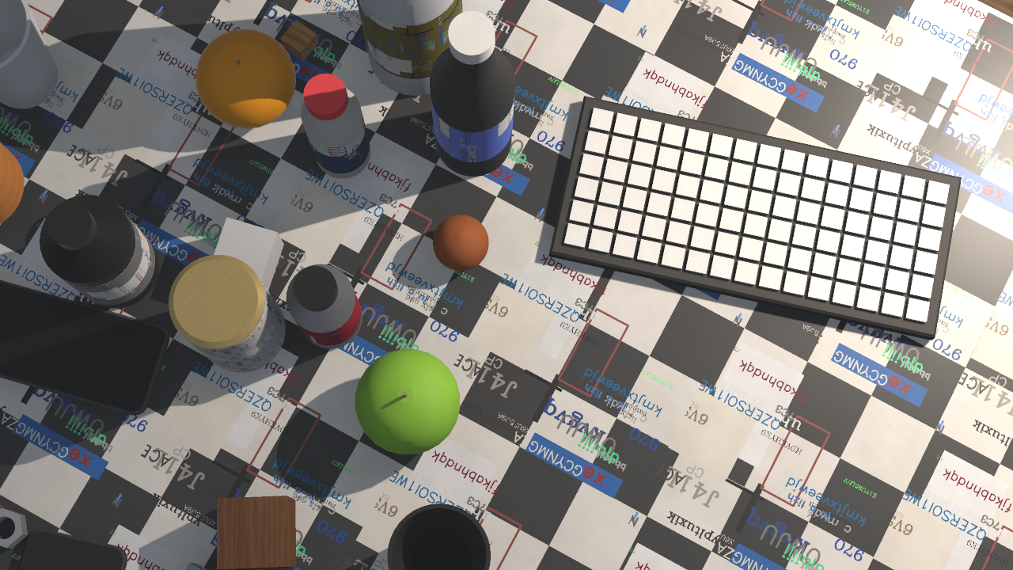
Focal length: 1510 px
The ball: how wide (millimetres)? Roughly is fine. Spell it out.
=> Forty-two millimetres.
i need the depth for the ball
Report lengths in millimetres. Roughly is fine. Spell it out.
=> One thousand one hundred thirty millimetres.
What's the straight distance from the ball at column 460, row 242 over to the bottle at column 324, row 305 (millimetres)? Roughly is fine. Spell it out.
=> One hundred thirty-four millimetres.
